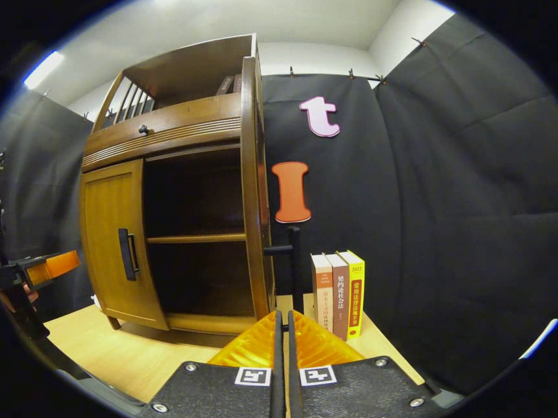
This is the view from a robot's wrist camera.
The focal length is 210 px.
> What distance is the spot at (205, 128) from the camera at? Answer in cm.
Close to 43.8 cm.
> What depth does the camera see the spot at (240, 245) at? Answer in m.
0.832 m or so.
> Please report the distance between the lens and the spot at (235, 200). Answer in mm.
Maybe 811 mm.
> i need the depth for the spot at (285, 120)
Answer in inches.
The spot at (285, 120) sits about 39.5 in away.
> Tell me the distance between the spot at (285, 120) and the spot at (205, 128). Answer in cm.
That's roughly 68.0 cm.
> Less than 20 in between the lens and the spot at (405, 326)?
Nope
